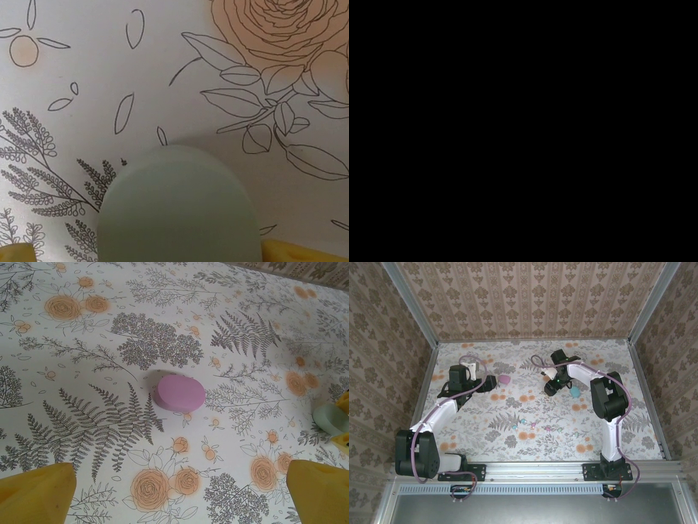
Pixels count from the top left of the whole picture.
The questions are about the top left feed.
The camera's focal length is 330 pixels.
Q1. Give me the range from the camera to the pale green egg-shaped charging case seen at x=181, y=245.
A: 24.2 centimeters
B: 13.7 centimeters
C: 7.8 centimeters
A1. C: 7.8 centimeters

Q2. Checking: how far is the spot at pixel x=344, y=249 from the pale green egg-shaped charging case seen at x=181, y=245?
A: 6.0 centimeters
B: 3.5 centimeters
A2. A: 6.0 centimeters

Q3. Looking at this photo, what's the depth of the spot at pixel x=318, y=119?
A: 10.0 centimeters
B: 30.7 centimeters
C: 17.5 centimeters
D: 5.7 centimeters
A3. A: 10.0 centimeters

